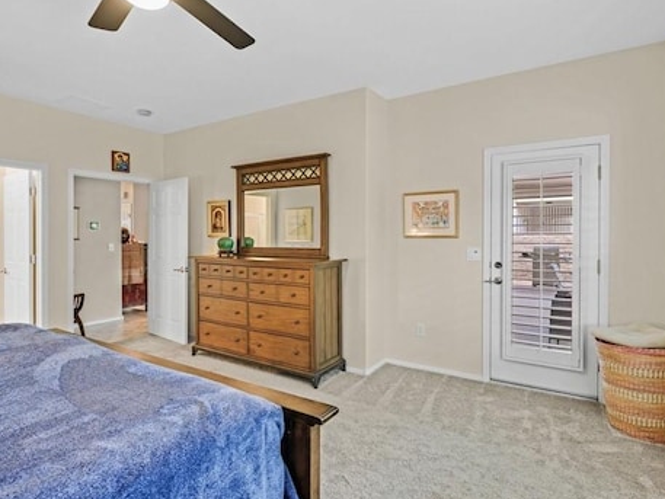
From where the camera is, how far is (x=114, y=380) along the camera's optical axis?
59.6 inches

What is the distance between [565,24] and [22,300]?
5683 mm

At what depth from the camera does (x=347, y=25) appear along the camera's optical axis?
2.52 metres

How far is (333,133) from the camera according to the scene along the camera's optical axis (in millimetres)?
3779

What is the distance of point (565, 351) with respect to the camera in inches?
119

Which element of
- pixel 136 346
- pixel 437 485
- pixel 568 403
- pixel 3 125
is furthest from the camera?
pixel 136 346

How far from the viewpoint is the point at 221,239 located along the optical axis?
14.4 feet

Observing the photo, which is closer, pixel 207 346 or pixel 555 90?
pixel 555 90

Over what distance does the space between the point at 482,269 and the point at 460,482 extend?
5.94 ft

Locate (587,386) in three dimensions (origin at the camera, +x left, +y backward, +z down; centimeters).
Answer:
(-201, -295, 107)

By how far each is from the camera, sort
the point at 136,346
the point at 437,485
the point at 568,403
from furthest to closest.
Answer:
1. the point at 136,346
2. the point at 568,403
3. the point at 437,485

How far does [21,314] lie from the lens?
4.54m

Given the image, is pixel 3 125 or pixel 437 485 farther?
pixel 3 125

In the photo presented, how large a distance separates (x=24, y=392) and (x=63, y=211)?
12.1ft

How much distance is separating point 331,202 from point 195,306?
196 cm

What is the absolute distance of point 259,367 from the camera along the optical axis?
12.7ft

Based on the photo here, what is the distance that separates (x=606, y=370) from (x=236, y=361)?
3221 mm

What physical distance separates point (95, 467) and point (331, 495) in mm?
1384

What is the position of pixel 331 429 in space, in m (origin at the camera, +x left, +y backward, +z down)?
(0.00, -2.66, 1.20)

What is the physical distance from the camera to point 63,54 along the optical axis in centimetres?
309

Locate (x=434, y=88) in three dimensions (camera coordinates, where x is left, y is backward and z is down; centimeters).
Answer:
(-97, -354, -153)

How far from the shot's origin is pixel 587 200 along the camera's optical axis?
9.49ft
